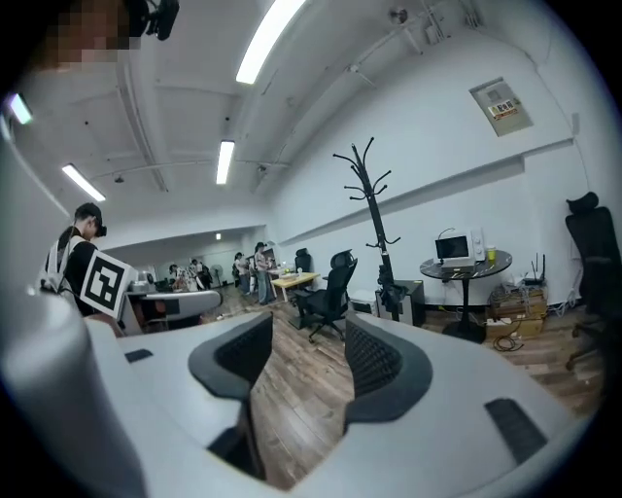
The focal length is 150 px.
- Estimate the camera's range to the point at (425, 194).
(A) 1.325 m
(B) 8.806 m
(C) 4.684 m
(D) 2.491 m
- (A) 1.325 m
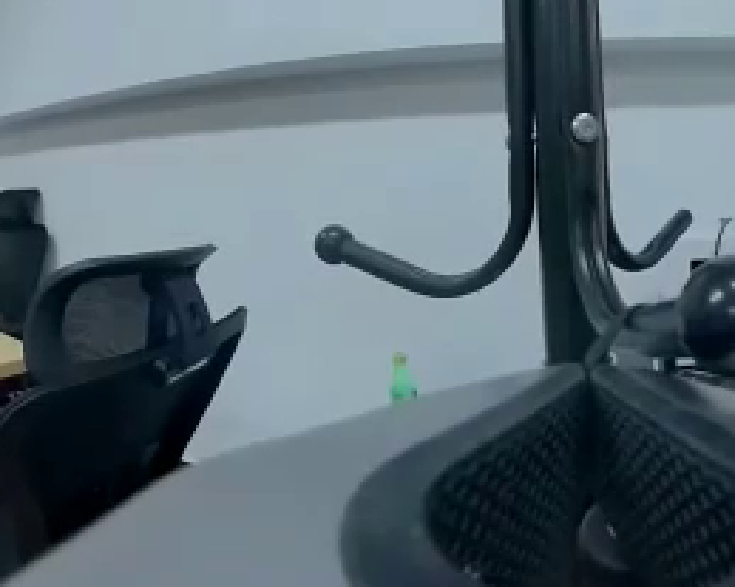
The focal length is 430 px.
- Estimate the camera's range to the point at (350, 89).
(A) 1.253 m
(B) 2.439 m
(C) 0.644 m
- (A) 1.253 m
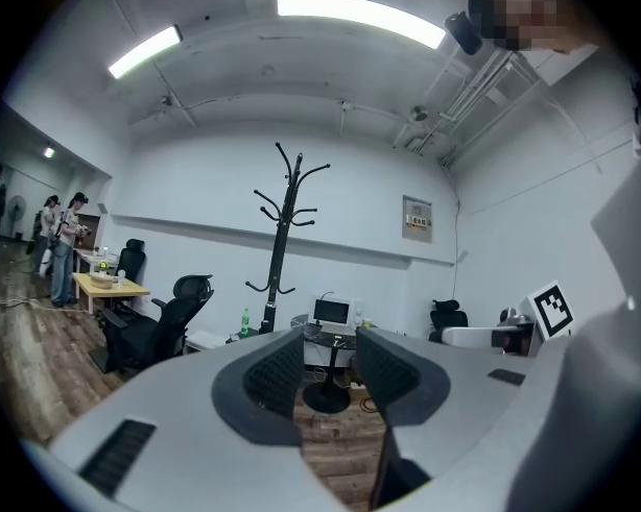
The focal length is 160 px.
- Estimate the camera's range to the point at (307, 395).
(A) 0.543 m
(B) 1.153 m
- (B) 1.153 m
